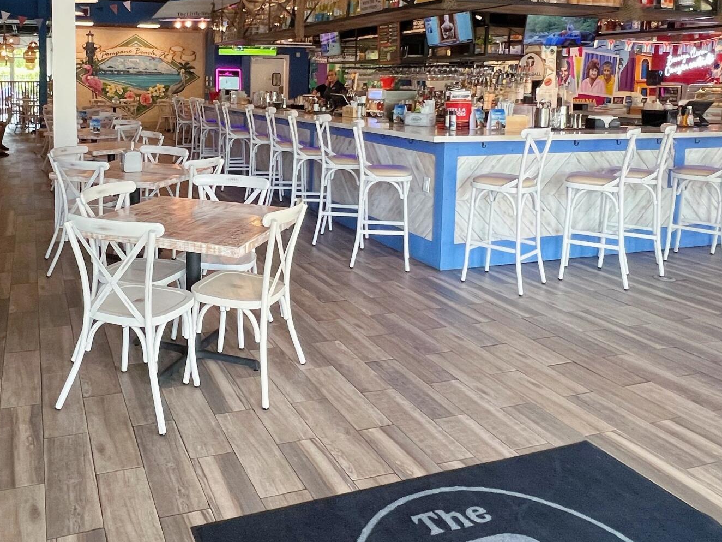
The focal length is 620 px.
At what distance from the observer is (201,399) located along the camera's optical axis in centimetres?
322

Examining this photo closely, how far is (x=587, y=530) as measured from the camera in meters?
2.60

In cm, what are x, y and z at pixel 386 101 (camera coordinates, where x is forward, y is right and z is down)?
(976, 35, -273)

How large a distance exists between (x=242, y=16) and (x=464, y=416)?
38.7 ft

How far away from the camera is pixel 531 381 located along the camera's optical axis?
12.2ft

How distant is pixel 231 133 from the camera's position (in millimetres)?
9415

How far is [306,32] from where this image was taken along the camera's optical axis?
9.94 metres

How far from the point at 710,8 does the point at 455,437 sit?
297 inches

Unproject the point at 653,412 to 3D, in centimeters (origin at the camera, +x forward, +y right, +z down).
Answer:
(351, 133, 60)

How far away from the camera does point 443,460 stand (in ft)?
9.61

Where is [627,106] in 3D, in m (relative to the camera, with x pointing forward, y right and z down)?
(9.80, 3.81, -2.55)

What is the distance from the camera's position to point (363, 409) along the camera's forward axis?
10.7 ft

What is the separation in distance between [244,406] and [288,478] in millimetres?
590

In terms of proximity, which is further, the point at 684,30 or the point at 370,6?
the point at 684,30

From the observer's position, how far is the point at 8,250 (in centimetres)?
534

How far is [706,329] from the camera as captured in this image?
15.4ft

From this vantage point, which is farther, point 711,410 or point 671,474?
point 711,410

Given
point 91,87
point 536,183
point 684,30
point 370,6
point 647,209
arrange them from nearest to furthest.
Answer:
point 536,183 < point 647,209 < point 370,6 < point 684,30 < point 91,87

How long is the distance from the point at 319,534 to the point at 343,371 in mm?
1294

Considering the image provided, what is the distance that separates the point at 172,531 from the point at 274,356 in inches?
58.7

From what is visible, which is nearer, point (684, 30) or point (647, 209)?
point (647, 209)

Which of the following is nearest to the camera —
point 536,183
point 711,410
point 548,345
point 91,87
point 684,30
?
point 711,410

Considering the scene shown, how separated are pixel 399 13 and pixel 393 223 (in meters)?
3.26
